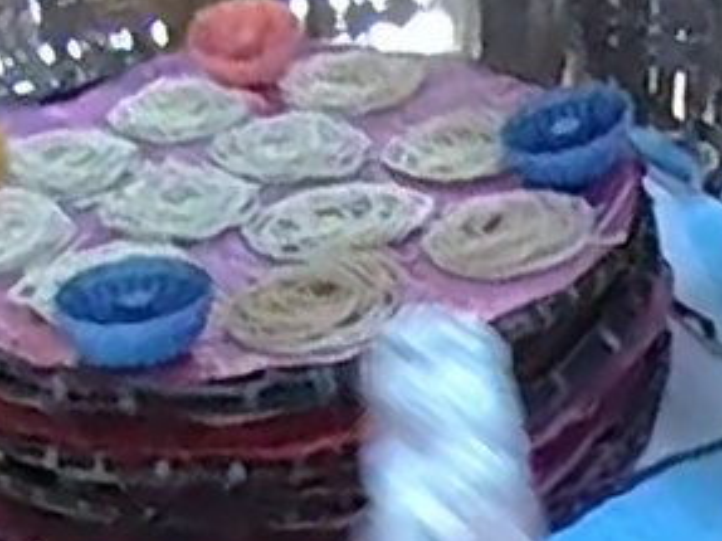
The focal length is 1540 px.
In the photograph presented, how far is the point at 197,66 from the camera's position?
0.835 m

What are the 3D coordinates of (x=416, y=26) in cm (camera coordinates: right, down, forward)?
(4.8, -21.3, 134.3)

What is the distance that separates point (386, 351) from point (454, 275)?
0.369 metres

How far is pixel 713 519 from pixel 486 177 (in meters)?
0.188

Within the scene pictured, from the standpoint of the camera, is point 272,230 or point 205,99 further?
point 205,99

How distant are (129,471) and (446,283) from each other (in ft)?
0.491

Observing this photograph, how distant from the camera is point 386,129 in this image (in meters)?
0.773

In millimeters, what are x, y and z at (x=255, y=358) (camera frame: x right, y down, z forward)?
(-40, 33, 588)

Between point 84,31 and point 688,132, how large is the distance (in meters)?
0.470

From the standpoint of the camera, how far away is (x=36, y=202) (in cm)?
70.6

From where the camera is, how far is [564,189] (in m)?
0.690

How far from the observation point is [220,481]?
0.604 meters

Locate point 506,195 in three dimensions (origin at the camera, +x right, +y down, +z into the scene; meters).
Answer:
(0.066, -0.034, 0.694)

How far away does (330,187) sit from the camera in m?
0.723

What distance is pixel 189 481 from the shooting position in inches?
23.88

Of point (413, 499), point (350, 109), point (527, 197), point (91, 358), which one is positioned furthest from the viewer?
point (350, 109)

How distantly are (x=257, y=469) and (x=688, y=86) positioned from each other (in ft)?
2.254

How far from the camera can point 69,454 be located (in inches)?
23.70

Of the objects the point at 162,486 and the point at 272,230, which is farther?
the point at 272,230

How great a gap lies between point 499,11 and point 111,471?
0.778m

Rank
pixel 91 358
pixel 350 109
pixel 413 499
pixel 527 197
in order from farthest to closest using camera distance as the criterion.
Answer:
pixel 350 109 > pixel 527 197 > pixel 91 358 > pixel 413 499

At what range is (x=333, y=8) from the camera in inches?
50.66

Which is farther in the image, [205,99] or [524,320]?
[205,99]
